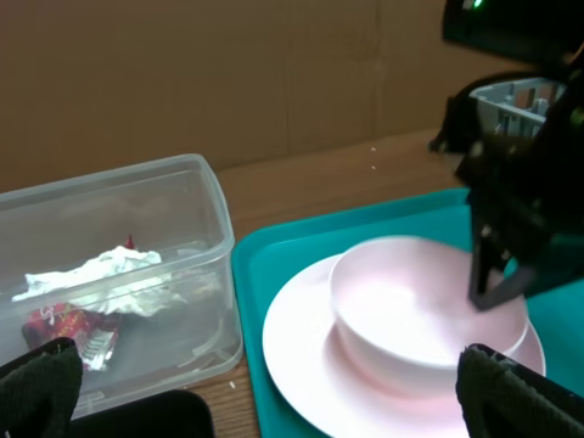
[request] Which lies nearer to the arm's fingertips, the pink plate at (x=352, y=409) or the bowl at (x=409, y=321)?
[1] the pink plate
[2] the bowl
[reply] 1
